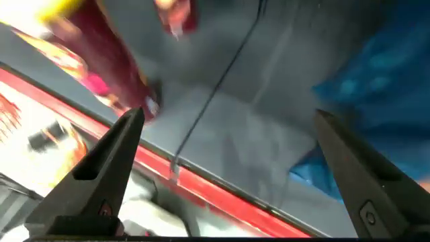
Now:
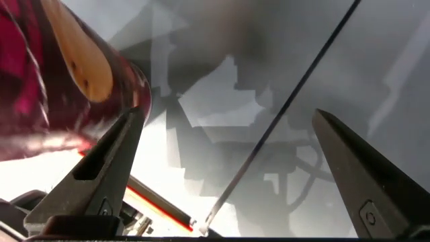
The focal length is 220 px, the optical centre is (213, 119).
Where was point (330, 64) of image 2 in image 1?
[238, 69]
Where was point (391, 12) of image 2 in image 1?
[267, 41]
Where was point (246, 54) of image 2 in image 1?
[193, 70]
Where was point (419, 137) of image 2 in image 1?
[294, 97]
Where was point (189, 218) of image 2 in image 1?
[169, 157]
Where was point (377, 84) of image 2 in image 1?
[266, 74]
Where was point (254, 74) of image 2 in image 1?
[198, 79]
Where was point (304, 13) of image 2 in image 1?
[222, 48]
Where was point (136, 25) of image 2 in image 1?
[138, 65]
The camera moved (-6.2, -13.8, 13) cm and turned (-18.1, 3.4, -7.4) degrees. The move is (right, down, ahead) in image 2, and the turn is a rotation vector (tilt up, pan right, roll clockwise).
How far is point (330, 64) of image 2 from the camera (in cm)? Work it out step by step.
Match in image 1: (238, 69)
Lens distortion: small
With the camera's turn undone = (238, 69) rotated by (18.1, -3.4, 7.4) degrees = (239, -8)
Parallax in x = 239 - 330 = -91 px
Pixels from centre = 239 - 213 = 26 px
Depth = (focal length * move right - pixels from centre * move ahead) / parallax = (220 * (-6.2) - 26 * 13) / (-91) = (-1364 - 338) / (-91) = -1702 / (-91) = 18.7 cm
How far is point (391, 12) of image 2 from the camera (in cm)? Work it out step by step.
Match in image 1: (267, 41)
Lens distortion: small
With the camera's turn undone = (267, 41) rotated by (18.1, -3.4, 7.4) degrees = (278, -39)
Parallax in x = 278 - 391 = -113 px
Pixels from centre = 278 - 213 = 65 px
Depth = (focal length * move right - pixels from centre * move ahead) / parallax = (220 * (-6.2) - 65 * 13) / (-113) = (-1364 - 845) / (-113) = -2209 / (-113) = 19.5 cm
